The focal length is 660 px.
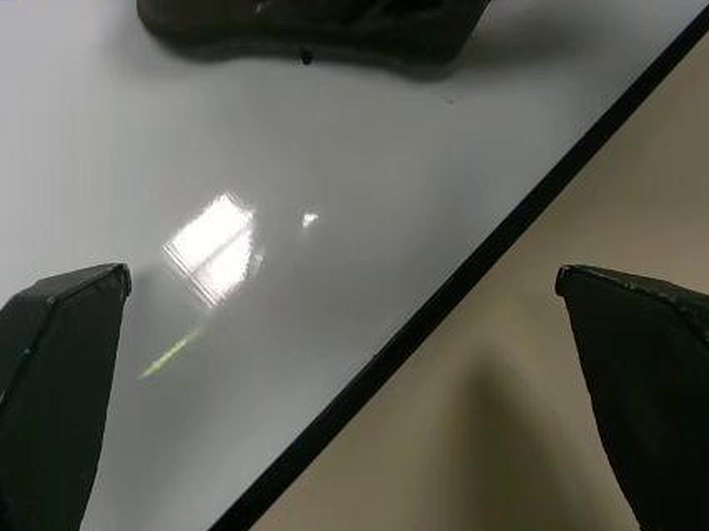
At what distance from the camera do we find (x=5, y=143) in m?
0.11

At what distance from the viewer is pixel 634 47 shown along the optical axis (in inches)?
6.30

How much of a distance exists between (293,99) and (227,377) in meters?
0.06

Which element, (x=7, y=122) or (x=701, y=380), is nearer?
(x=701, y=380)

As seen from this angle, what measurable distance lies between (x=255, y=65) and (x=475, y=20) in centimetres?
4.6

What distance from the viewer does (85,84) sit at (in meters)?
0.12

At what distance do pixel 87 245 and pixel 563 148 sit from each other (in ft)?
0.33

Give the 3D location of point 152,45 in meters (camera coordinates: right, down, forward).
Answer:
(-0.041, -0.044, 0.127)

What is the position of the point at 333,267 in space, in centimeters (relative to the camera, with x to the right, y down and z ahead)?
(-0.4, 0.0, 12.3)

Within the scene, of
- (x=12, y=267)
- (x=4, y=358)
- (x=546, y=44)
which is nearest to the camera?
(x=4, y=358)

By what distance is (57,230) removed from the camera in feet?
0.36

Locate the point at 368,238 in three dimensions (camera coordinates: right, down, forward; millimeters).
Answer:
(2, -5, 127)

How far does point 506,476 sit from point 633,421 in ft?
0.12

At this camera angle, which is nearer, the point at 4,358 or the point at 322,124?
the point at 4,358

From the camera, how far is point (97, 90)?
0.12m

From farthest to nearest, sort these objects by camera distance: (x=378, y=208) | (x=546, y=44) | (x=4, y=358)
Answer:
(x=546, y=44), (x=378, y=208), (x=4, y=358)

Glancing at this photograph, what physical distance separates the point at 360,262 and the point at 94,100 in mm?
60

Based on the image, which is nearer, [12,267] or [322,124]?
[12,267]

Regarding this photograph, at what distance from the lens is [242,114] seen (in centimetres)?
12.8

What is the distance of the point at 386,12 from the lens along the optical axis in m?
0.12

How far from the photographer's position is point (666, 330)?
8.0cm

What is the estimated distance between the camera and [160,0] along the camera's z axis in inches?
4.51
